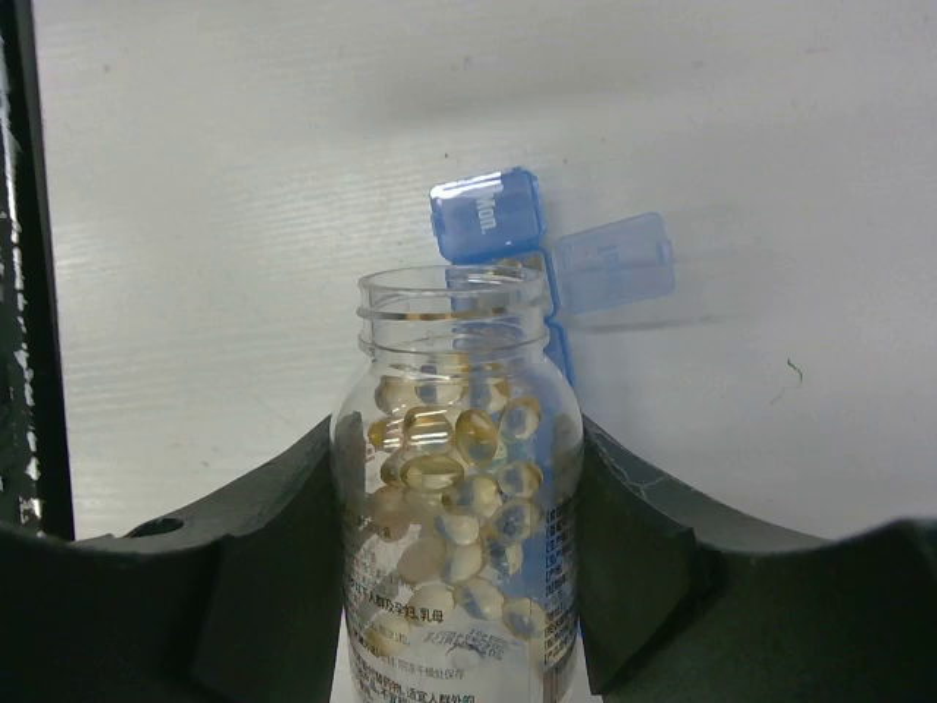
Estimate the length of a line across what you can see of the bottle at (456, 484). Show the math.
Physical size ≈ 4.7 cm
Endpoints: (336, 484), (576, 484)
Apparent size = 576 - 336 = 240 px
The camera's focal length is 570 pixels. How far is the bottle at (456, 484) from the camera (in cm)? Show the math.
Distance from the camera = focal length × physical size / apparent size = 570 × 4.7 / 240 = 11.2 cm
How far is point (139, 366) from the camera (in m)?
0.24
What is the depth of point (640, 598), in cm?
8.0
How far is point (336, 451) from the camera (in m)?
0.11
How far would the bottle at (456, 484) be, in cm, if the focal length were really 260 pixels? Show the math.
Distance from the camera = focal length × physical size / apparent size = 260 × 4.7 / 240 = 5.1 cm
